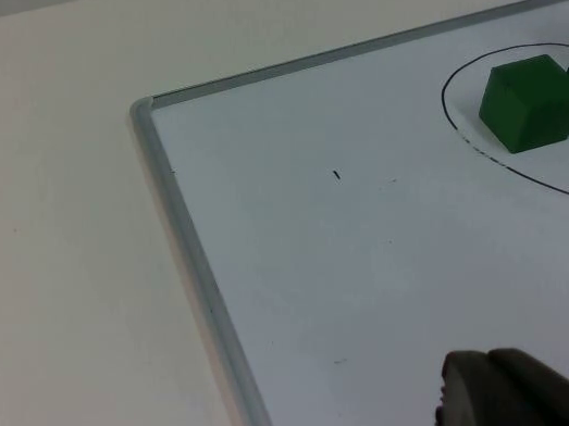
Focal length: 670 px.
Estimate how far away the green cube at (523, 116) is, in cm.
51.7
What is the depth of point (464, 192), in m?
0.503
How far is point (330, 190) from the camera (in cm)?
51.2
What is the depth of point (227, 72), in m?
0.623
